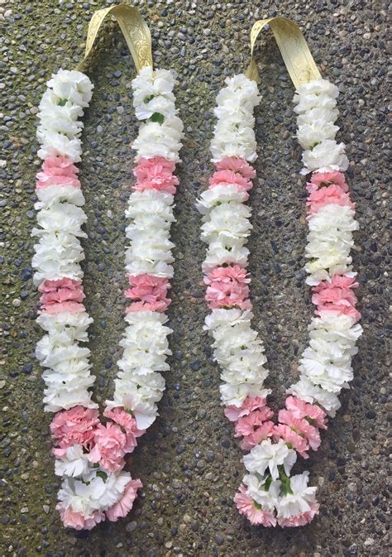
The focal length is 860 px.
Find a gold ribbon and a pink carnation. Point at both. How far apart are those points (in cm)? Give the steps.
Gold ribbon: pixel (128, 31), depth ≈ 129.7 cm
Pink carnation: pixel (74, 426), depth ≈ 116.5 cm
Difference in the image plane ≈ 57.9 cm
Depth difference = 129.7 - 116.5 = 13.2 cm
Straight-line distance = √(difference in the image plane² + depth difference²) = √(57.9² + 13.2²) = 59.4 cm
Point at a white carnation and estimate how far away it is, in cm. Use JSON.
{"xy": [270, 458], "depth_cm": 115.3}
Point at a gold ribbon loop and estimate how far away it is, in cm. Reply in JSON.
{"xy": [287, 50], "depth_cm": 130.3}
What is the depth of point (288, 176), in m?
1.29
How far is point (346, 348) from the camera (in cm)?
118.9
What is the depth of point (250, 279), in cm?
125.7
